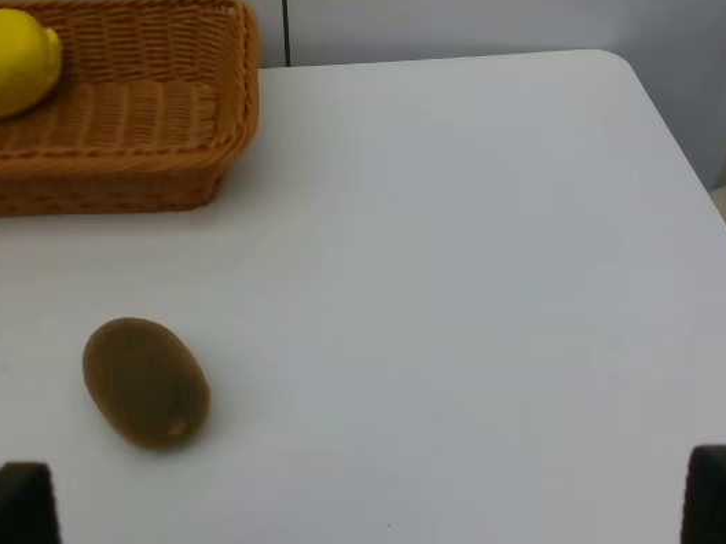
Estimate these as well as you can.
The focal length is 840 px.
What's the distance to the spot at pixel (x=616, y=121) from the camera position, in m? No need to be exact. 0.64 meters
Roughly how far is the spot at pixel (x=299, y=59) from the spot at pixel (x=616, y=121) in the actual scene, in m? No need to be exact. 0.26 meters
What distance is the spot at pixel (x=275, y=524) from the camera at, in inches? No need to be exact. 16 inches
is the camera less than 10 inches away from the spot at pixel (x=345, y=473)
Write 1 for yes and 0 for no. 0
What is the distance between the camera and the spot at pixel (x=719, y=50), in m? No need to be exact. 0.73 meters
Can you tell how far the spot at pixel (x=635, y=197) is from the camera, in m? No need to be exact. 0.58 meters
